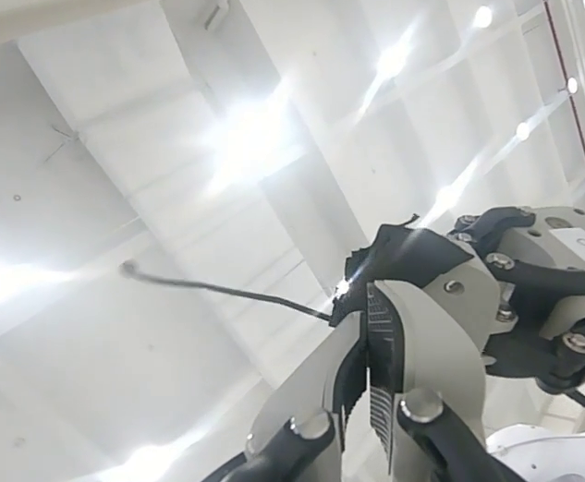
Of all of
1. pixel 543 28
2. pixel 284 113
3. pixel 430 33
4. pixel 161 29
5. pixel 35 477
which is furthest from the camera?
pixel 543 28

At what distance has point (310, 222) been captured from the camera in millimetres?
6274

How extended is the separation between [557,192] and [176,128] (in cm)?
701.8

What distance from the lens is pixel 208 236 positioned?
565.9 cm

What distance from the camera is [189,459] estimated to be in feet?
17.48

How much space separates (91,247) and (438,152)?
5196 mm

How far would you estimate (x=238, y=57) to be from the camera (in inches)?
247.21

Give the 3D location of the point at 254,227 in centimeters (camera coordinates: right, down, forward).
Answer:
(-45.0, -12.5, 589.8)

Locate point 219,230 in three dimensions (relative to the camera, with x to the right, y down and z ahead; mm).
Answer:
(-884, -79, 5721)

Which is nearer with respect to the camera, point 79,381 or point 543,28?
point 79,381

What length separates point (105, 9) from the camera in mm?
4965

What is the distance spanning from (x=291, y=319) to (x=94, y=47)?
12.334 feet

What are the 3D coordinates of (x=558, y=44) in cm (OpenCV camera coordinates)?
(542.1, -393.3, 818.3)

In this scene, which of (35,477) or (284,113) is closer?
(35,477)

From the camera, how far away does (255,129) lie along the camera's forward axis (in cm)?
616.1

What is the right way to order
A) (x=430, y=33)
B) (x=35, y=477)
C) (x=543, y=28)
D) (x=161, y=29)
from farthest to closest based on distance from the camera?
1. (x=543, y=28)
2. (x=430, y=33)
3. (x=161, y=29)
4. (x=35, y=477)

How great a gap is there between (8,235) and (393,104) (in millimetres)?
5228

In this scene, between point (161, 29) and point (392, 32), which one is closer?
point (161, 29)

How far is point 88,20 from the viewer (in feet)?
16.87

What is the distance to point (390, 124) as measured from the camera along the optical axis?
21.674 feet

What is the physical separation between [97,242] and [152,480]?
2953mm

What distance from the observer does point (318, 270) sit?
20.299 feet

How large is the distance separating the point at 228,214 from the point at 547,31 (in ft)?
24.32
